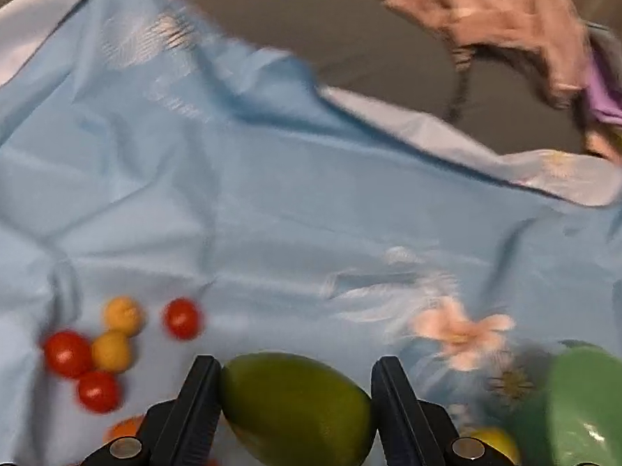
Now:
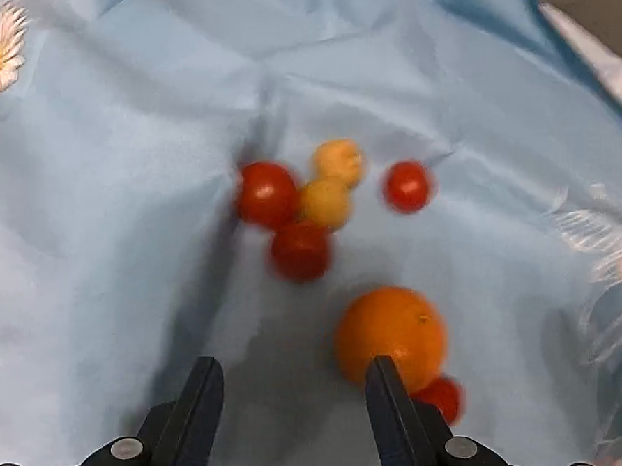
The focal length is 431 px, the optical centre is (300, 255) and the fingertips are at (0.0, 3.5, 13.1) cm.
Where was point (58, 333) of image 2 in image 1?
out of view
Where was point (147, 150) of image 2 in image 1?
out of view
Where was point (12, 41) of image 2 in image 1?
out of view
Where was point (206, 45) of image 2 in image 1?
[12, 243]
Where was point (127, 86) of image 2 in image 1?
out of view
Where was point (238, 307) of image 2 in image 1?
[63, 438]
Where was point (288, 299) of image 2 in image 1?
[98, 426]
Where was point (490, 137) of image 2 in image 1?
[265, 248]
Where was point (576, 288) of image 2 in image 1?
[367, 355]
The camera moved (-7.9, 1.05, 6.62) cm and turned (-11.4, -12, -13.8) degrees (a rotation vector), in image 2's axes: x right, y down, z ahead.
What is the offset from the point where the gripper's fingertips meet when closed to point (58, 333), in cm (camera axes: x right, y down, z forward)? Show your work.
Same point in image 1: out of view, so can't triangulate
Depth by eye ≈ 14.8 cm
Right of the camera ≈ -9.5 cm
Down from the camera ≈ 3.0 cm
From the fingertips = (right, down, depth) - fingertips = (-9.5, 3.0, 14.8) - (0.0, 3.5, 13.1) = (-9.5, -0.5, 1.7) cm
Is that point where the fingertips would close? no
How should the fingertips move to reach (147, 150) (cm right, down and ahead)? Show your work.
Same point in image 1: out of view, so can't triangulate
Depth by eye ≈ 17.2 cm
Right of the camera ≈ -6.5 cm
Down from the camera ≈ -4.5 cm
From the fingertips = (right, down, depth) - fingertips = (-6.5, -4.5, 17.2) - (0.0, 3.5, 13.1) = (-6.5, -8.0, 4.1) cm
Is that point where the fingertips would close? no
